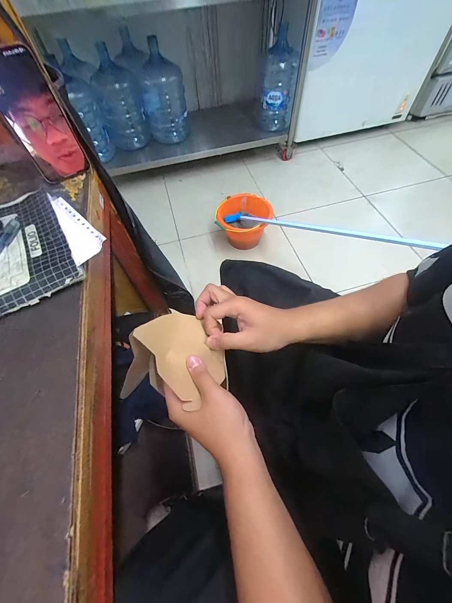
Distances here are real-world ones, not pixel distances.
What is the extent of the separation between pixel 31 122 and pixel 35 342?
32.8cm

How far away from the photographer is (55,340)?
0.927ft

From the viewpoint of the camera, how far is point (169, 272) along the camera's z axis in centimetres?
74.7

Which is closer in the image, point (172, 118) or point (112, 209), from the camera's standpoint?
point (112, 209)

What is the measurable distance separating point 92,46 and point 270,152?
3.738ft

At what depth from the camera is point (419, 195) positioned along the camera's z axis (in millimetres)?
1533

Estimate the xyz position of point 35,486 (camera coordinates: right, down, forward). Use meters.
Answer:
(-0.167, 0.163, 0.217)

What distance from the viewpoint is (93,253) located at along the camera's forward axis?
13.00 inches

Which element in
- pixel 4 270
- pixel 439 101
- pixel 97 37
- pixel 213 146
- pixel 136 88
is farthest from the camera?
pixel 439 101

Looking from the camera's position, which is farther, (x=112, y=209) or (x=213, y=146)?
(x=213, y=146)

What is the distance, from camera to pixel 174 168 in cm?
164.9

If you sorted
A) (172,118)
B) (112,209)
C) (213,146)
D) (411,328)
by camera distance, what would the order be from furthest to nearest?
(213,146), (172,118), (112,209), (411,328)

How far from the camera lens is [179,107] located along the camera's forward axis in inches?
56.14

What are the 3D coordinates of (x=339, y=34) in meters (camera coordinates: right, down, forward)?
(0.607, -1.421, 1.320)

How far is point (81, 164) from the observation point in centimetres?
43.0

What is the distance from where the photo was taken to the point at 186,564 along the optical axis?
268mm

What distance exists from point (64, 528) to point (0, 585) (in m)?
0.047

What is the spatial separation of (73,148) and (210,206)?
140.8 centimetres

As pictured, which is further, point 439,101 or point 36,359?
point 439,101

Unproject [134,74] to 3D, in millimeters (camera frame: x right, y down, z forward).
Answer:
(-476, -1174, 1282)

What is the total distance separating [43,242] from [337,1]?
186.9cm

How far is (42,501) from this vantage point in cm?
21.2

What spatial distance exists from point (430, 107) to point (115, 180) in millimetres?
2353
